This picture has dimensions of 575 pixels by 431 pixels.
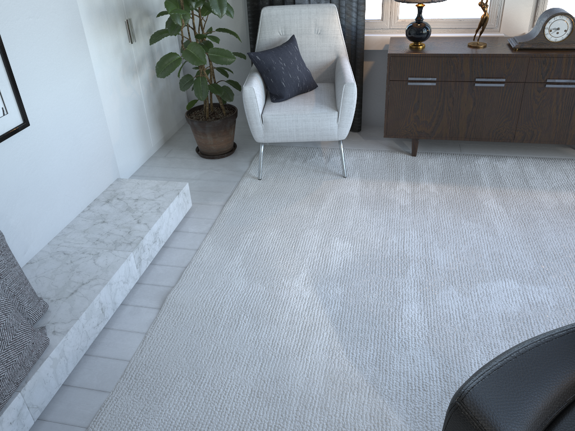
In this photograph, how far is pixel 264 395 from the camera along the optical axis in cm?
153

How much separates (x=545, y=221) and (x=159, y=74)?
203 cm

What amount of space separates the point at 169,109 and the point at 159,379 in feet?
6.83

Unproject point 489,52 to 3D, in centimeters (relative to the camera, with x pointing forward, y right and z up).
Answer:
(254, 103, 73)

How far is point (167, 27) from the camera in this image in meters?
2.62

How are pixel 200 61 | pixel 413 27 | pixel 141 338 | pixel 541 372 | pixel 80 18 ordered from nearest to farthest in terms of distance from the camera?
1. pixel 541 372
2. pixel 141 338
3. pixel 80 18
4. pixel 200 61
5. pixel 413 27

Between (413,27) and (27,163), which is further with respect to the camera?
(413,27)

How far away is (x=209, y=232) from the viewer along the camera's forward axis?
2328 mm

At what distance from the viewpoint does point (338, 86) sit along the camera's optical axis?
2591 mm

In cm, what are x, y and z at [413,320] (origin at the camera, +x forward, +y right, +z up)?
(177, 45, -44)

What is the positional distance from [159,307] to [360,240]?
0.90 metres

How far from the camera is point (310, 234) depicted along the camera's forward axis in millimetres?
2274

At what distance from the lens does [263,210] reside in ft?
8.12

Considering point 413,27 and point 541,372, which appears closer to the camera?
point 541,372

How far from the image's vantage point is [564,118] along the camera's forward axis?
2597 mm

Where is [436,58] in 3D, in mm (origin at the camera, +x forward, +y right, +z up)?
(2582, 771, 711)

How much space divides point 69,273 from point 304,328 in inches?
35.6

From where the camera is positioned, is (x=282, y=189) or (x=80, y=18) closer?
(x=80, y=18)

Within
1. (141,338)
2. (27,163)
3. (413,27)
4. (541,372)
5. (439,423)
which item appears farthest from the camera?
(413,27)

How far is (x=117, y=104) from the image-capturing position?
2.68m

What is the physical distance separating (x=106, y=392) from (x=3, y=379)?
12.9 inches

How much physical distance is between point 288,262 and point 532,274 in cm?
97

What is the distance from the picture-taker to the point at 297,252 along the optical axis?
216 centimetres
